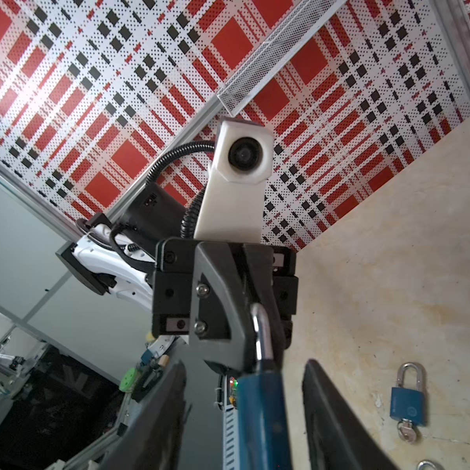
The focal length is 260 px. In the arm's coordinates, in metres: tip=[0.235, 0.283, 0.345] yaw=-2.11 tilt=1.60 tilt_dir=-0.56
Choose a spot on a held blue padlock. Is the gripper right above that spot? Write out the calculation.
Held blue padlock: pixel (263, 411)
Spot straight below the gripper: (245, 386)
Gap right in the image ≈ 0.005 m
Gap up in the image ≈ -0.009 m
Image right, in the arm's axes = (cos(yaw), sin(yaw)) = (cos(-2.11), sin(-2.11)) = (-0.513, -0.858)
Image up, in the arm's axes = (-sin(yaw), cos(yaw)) = (0.858, -0.513)
Move = gap right · image right + gap up · image up = 0.005 · (-0.513, -0.858) + (-0.009) · (0.858, -0.513) = (-0.010, 0.000) m
Goal = tip + move = (0.235, 0.283) + (-0.010, 0.000) = (0.225, 0.283) m
Distance to move = √((-0.010)² + 0.000²) = 0.010 m
Lined up (within 0.02 m)? 0.010 < 0.02, so yes
